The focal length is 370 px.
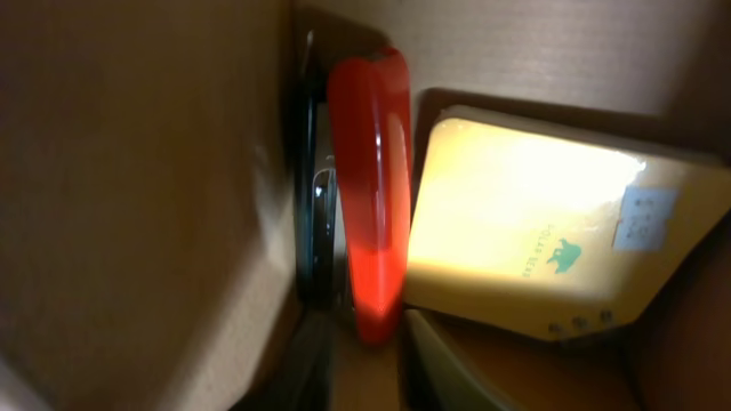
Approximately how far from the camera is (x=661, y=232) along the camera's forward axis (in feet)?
0.352

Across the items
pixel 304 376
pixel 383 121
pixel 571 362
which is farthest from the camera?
pixel 571 362

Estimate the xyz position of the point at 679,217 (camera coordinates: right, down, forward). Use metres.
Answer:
(0.090, 0.004, 0.104)

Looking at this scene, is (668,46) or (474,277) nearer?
(668,46)

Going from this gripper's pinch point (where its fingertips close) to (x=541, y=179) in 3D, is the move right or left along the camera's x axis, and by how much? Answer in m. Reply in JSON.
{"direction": "right", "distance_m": 0.052}

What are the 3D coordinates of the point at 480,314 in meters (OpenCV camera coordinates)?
(0.044, 0.041, 0.138)

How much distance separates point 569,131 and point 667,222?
39mm

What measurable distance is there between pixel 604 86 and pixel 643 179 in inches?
1.10

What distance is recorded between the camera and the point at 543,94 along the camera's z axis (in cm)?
10.5

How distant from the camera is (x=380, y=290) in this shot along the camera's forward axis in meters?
0.113

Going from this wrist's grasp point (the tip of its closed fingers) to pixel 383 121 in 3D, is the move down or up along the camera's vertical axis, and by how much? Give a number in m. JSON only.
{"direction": "up", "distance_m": 0.054}

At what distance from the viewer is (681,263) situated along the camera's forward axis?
116mm

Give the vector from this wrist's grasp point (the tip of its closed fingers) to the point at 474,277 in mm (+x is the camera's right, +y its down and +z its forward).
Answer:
(40, -9, 35)

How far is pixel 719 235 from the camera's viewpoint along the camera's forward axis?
0.353 ft

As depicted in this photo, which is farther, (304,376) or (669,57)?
(669,57)

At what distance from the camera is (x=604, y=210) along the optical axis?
10.8cm

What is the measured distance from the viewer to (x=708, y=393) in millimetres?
105

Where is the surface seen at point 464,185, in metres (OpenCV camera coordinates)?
(0.031, -0.006, 0.113)

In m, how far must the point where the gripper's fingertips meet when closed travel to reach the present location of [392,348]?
0.045

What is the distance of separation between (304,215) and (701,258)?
0.407 feet

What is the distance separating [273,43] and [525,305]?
0.117 meters

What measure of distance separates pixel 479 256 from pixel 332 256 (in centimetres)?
5.0

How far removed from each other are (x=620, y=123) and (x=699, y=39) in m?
0.024

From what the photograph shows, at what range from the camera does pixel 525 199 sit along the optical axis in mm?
111

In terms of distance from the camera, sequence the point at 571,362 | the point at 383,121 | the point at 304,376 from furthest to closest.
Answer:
the point at 571,362 → the point at 383,121 → the point at 304,376

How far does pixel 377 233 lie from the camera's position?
0.328 ft

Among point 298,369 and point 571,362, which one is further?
point 571,362
